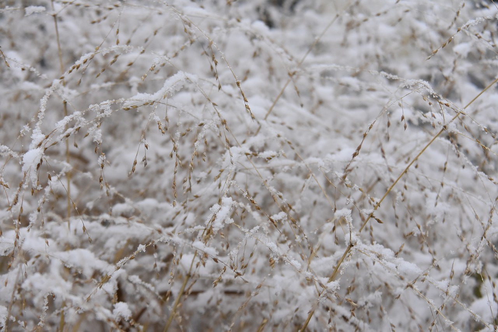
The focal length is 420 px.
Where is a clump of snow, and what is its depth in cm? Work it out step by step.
Position in the image: (32, 165)
Edges: (32, 148), (32, 186)
Size in the image = 186 - 148 = 38 px
Real size ~ 2.2 cm
Depth = focal length * real size / size in the image = 420 * 2.2 / 38 = 24.3 cm
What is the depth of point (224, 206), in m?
0.253
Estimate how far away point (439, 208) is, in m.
0.311
